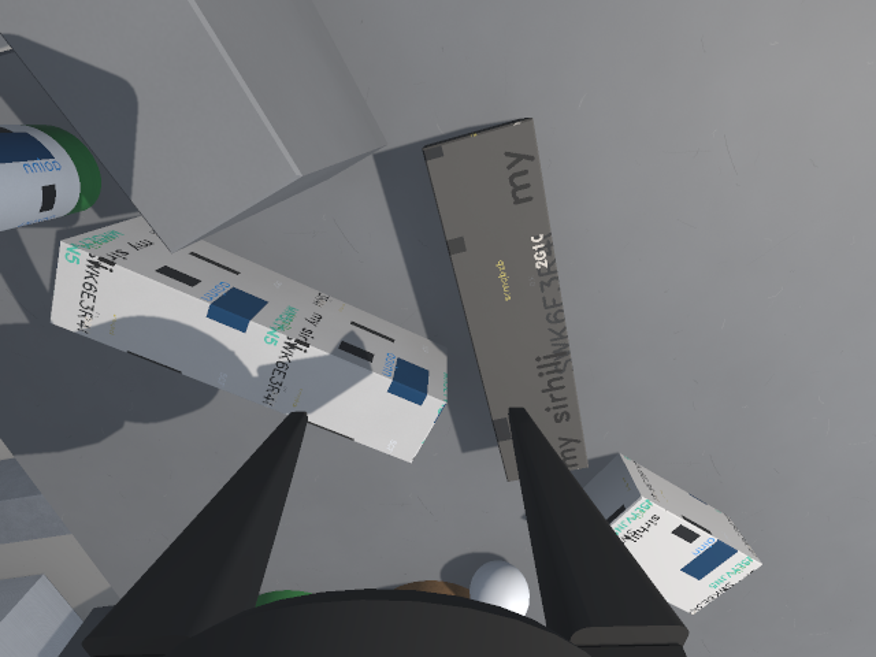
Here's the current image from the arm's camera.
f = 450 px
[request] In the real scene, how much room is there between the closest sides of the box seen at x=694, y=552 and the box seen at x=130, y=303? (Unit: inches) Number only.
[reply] 5
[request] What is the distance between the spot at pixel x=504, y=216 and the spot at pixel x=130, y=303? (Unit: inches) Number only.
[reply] 7
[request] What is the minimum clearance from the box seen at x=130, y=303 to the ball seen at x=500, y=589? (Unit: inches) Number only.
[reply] 6
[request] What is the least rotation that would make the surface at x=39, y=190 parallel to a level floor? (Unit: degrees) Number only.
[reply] 90
